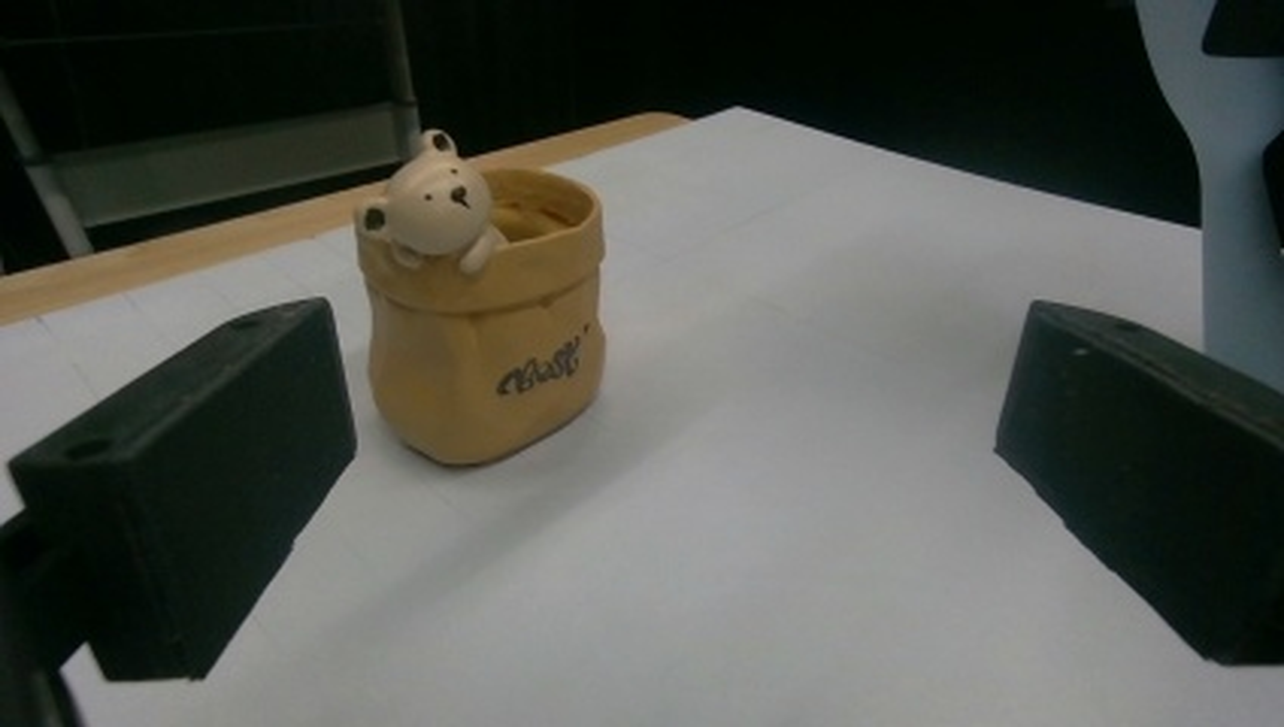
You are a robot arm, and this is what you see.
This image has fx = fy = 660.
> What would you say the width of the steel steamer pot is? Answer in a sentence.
I can't tell, because I don't see any steel steamer pot.
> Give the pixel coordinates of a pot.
483,319
